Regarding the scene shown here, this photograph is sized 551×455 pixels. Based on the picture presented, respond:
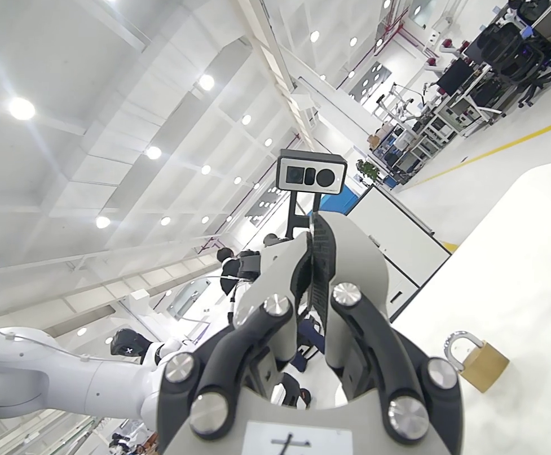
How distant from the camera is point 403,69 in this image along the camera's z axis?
5535 millimetres

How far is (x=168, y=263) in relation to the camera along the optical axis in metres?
6.311

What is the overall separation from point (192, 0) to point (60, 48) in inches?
58.34

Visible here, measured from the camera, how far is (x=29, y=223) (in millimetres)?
3453

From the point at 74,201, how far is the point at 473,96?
602.2cm

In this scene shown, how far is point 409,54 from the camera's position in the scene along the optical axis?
5482 millimetres

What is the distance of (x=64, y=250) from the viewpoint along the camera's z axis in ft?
13.413

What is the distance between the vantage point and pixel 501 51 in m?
3.135

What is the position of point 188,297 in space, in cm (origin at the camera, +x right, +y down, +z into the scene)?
(-186.5, 152.7, 609.7)

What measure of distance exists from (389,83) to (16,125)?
626.3 cm

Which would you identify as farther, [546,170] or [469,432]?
[546,170]

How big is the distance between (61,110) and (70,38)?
0.741 m

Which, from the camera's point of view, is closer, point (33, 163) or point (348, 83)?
point (33, 163)

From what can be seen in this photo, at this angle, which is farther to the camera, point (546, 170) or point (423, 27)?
point (423, 27)

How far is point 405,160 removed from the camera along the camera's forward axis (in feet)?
18.808

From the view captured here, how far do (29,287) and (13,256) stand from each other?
709mm

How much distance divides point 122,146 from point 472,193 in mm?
4181

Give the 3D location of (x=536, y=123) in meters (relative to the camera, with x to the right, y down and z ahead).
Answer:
(2.672, -1.072, 2.427)

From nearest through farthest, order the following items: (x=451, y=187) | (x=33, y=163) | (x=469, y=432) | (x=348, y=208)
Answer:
1. (x=469, y=432)
2. (x=348, y=208)
3. (x=33, y=163)
4. (x=451, y=187)

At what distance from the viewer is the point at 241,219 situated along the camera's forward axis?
21.932 ft

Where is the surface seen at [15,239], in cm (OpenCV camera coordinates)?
(-321.3, 14.0, 341.5)

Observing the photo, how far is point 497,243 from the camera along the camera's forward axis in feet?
1.309

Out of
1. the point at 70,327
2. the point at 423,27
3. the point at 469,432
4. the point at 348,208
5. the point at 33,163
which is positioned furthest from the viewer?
the point at 423,27
